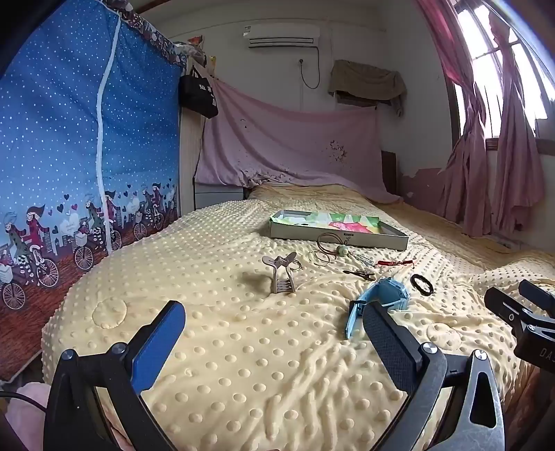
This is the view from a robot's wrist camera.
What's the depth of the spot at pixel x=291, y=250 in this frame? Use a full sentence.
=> The photo places the spot at pixel x=291, y=250 at a depth of 427 mm.
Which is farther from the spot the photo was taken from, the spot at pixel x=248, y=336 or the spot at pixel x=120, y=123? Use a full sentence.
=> Given the spot at pixel x=248, y=336 and the spot at pixel x=120, y=123, the farther one from the lens is the spot at pixel x=120, y=123.
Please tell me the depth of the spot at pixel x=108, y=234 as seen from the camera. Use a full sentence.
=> The spot at pixel x=108, y=234 has a depth from the camera of 693 mm.
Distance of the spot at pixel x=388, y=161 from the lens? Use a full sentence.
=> In this image, the depth of the spot at pixel x=388, y=161 is roughly 1844 mm.
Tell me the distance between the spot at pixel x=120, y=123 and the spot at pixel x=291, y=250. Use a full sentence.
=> The estimated distance from the spot at pixel x=291, y=250 to the spot at pixel x=120, y=123 is 949 mm.
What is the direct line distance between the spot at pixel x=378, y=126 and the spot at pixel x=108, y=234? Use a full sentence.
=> The distance separating the spot at pixel x=378, y=126 and the spot at pixel x=108, y=234 is roughly 2370 mm.
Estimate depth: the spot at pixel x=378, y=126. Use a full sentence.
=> Looking through the camera, the spot at pixel x=378, y=126 is about 1775 mm away.
